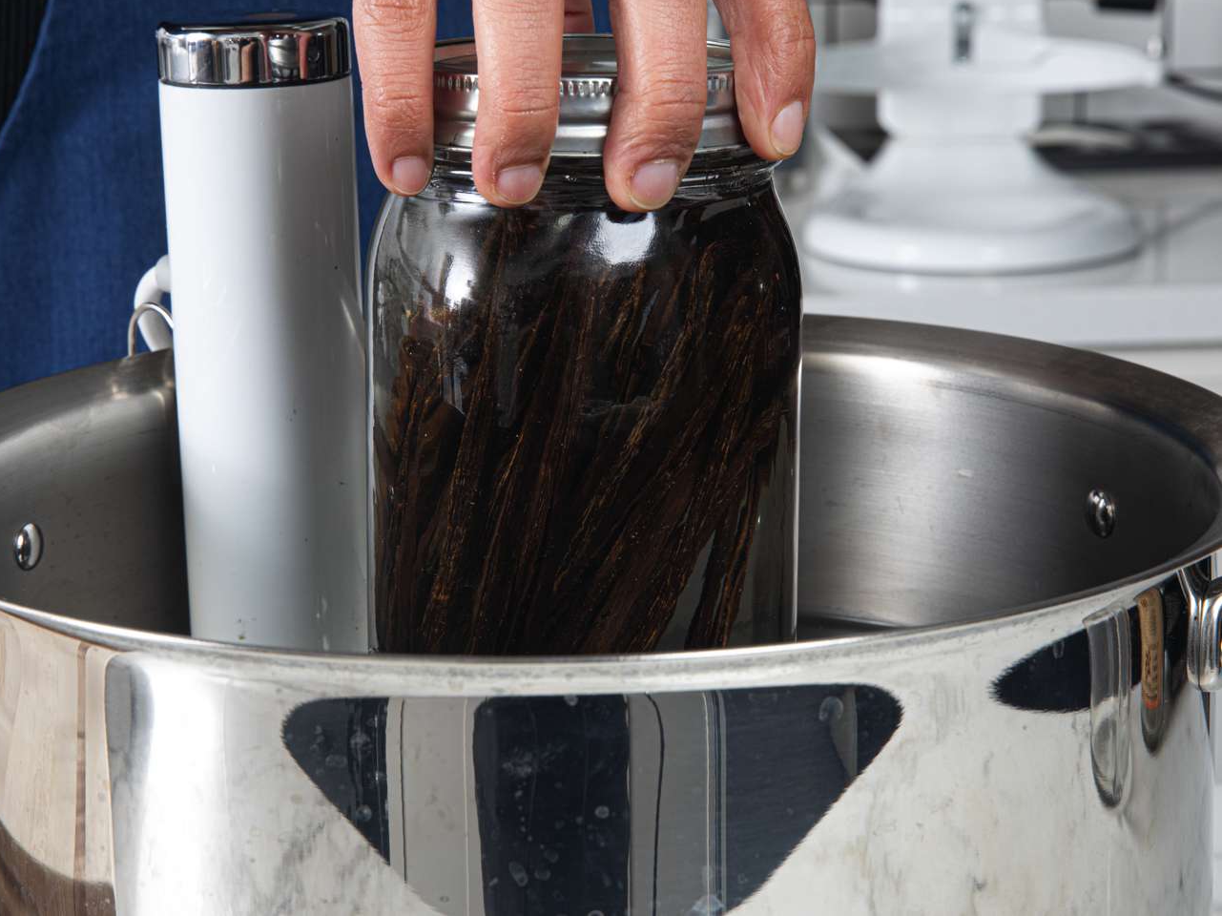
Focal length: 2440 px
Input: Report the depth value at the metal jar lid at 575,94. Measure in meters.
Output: 0.534 m
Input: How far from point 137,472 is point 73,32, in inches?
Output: 10.8 in
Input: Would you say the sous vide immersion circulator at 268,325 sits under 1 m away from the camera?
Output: yes
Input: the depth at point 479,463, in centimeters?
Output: 56.6 cm
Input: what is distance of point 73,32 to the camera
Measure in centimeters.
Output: 86.8 cm
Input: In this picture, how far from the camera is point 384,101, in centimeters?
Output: 52.6 cm
